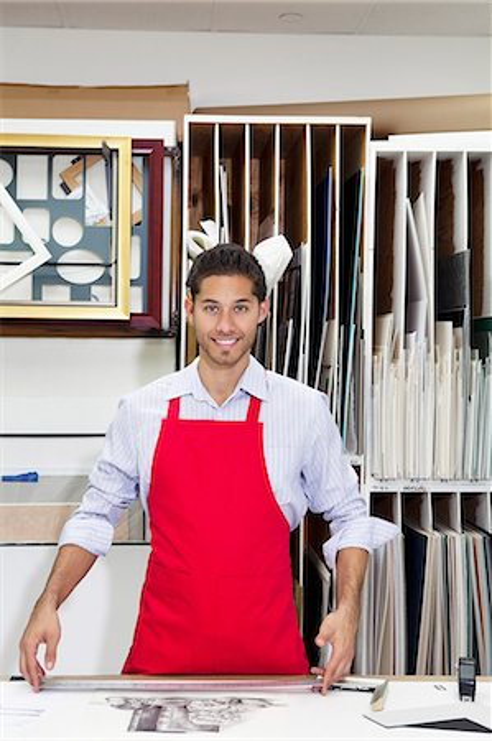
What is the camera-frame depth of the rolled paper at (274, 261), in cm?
234.0
